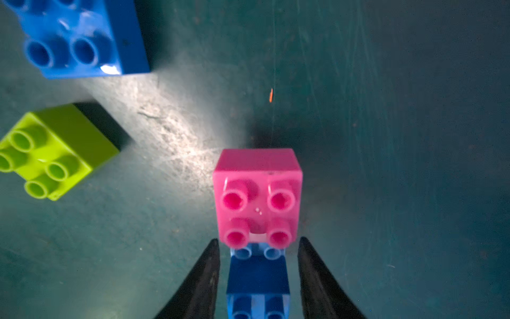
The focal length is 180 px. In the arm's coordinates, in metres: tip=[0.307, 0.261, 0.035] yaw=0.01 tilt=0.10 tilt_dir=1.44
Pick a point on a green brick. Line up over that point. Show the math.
Green brick: pixel (54, 147)
Where the gripper would land: (254, 220)
Offset right in the picture: about -0.092 m
Offset up in the picture: about 0.055 m
Picture right, in the arm's axes = (cos(yaw), sin(yaw)) = (cos(0.01), sin(0.01)) = (1.000, 0.010)
Picture up, in the arm's axes = (-sin(yaw), cos(yaw)) = (-0.010, 1.000)
Move = offset right * picture right + offset up * picture up = -0.092 * (1.000, 0.010) + 0.055 * (-0.010, 1.000) = (-0.093, 0.054) m
Goal = tip + move = (0.307, 0.261) + (-0.093, 0.054) = (0.214, 0.315) m
Distance to move = sqrt((-0.093)^2 + 0.054^2) = 0.108 m
Lined up to begin with (within 0.02 m)? 0.108 >= 0.02, so no
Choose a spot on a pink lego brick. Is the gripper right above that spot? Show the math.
Pink lego brick: pixel (257, 177)
Where the gripper would land: (254, 220)
Offset right in the picture: about 0.001 m
Offset up in the picture: about 0.051 m
Picture right, in the arm's axes = (cos(yaw), sin(yaw)) = (cos(0.01), sin(0.01)) = (1.000, 0.010)
Picture up, in the arm's axes = (-sin(yaw), cos(yaw)) = (-0.010, 1.000)
Move = offset right * picture right + offset up * picture up = 0.001 * (1.000, 0.010) + 0.051 * (-0.010, 1.000) = (0.000, 0.051) m
Goal = tip + move = (0.307, 0.261) + (0.000, 0.051) = (0.307, 0.312) m
Distance to move = sqrt(0.000^2 + 0.051^2) = 0.051 m
Lined up (within 0.02 m)? 0.051 >= 0.02, so no
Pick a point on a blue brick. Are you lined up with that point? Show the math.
Blue brick: pixel (84, 40)
Where the gripper would land: (254, 220)
Offset right in the picture: about -0.063 m
Offset up in the picture: about 0.095 m
Picture right, in the arm's axes = (cos(yaw), sin(yaw)) = (cos(0.01), sin(0.01)) = (1.000, 0.010)
Picture up, in the arm's axes = (-sin(yaw), cos(yaw)) = (-0.010, 1.000)
Move = offset right * picture right + offset up * picture up = -0.063 * (1.000, 0.010) + 0.095 * (-0.010, 1.000) = (-0.064, 0.094) m
Goal = tip + move = (0.307, 0.261) + (-0.064, 0.094) = (0.243, 0.355) m
Distance to move = sqrt((-0.064)^2 + 0.094^2) = 0.114 m
Lined up (within 0.02 m)? 0.114 >= 0.02, so no
